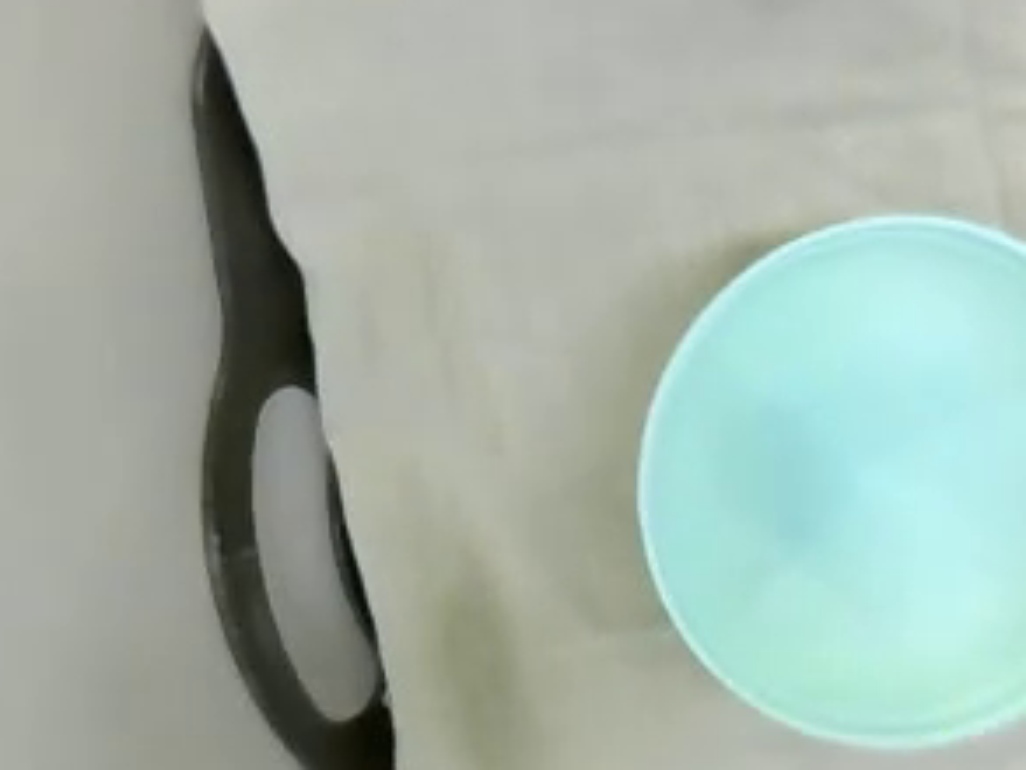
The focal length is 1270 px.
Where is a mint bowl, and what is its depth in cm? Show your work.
Location: (898, 481)
Endpoints: (898, 215), (898, 747)
Size in pixels = 747 - 215 = 532 px
Physical size: about 11.6 cm
Depth = focal length * physical size / size in pixels = 1270 * 11.6 / 532 = 27.7 cm
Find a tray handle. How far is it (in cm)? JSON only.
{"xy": [278, 572], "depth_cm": 31.8}
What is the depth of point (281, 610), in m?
0.319
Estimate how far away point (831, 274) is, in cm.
28.5
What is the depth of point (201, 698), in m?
0.330
